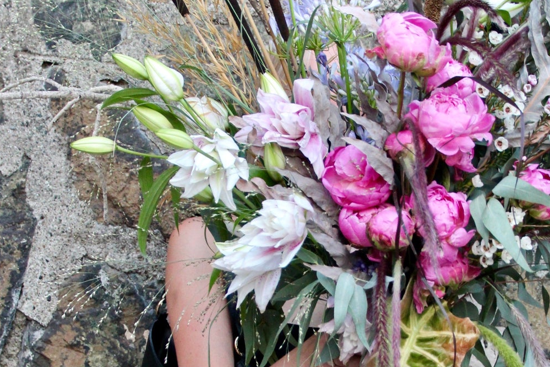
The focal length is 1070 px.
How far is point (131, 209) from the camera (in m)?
1.517
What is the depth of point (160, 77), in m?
1.117
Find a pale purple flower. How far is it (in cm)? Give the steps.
Position in the image: (265, 248)
Edge pixels: (230, 295), (299, 195)
Span in pixels = √((299 − 230)² + (295 − 195)²) = 121 px
True span ≈ 12.2 cm
Distance from the camera = focal length × true span ÷ span in pixels = 1070 × 12.2 ÷ 121 = 107.9 cm
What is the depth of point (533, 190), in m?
1.071
